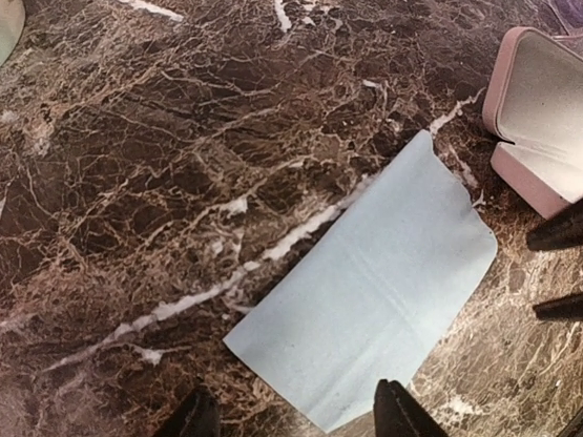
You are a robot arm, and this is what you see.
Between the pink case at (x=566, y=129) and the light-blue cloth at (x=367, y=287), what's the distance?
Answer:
175 mm
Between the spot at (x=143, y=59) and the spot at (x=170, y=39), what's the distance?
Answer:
17 mm
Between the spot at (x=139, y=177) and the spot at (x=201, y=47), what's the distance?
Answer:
71 mm
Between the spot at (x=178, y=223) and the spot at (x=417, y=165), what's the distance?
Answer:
114 mm
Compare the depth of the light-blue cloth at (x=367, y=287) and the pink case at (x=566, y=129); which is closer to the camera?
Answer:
The light-blue cloth
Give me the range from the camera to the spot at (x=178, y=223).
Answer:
142 mm
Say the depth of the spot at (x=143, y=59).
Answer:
150 mm
